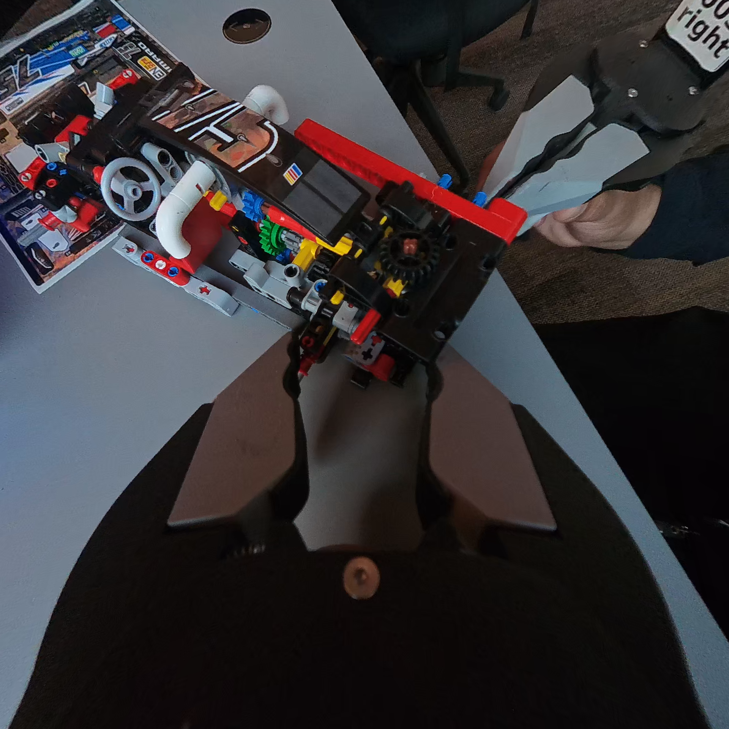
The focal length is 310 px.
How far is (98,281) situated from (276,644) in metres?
0.208

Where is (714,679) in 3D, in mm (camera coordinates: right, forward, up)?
(131, 115, -118)

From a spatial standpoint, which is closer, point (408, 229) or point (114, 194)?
point (408, 229)

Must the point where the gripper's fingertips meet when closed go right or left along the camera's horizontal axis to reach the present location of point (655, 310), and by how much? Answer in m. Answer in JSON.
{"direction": "right", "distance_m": 0.827}

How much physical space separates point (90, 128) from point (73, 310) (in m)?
0.091

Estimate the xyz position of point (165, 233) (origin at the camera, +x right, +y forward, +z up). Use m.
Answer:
(-0.071, 0.108, 0.047)

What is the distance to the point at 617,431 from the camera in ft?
0.971

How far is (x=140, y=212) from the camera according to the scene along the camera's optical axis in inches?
5.13

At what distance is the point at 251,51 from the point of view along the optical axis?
0.693 feet

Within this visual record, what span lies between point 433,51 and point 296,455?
821mm

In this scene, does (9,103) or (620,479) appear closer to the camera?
(620,479)

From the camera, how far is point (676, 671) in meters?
0.044

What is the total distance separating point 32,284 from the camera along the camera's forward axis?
6.87 inches

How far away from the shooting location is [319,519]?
13.7 cm

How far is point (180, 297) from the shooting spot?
168 millimetres

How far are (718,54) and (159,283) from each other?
1.076ft

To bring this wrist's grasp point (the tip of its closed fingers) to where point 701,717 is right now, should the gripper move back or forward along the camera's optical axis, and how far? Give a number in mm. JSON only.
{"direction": "back", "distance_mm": 112}

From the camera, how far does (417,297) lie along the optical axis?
10.9cm

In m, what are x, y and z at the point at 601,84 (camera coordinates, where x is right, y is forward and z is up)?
(0.133, 0.171, 0.157)

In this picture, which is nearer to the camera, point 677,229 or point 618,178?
point 618,178

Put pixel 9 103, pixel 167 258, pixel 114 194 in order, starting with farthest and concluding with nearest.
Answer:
pixel 9 103
pixel 167 258
pixel 114 194

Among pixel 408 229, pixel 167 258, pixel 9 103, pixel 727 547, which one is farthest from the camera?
pixel 727 547

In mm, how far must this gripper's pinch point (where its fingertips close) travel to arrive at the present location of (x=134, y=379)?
121

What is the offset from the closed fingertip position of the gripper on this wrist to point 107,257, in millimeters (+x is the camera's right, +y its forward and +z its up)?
(-148, 24, 47)

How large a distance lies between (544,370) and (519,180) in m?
0.100

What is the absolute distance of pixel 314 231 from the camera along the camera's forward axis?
4.08 inches

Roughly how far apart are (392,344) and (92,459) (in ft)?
0.513
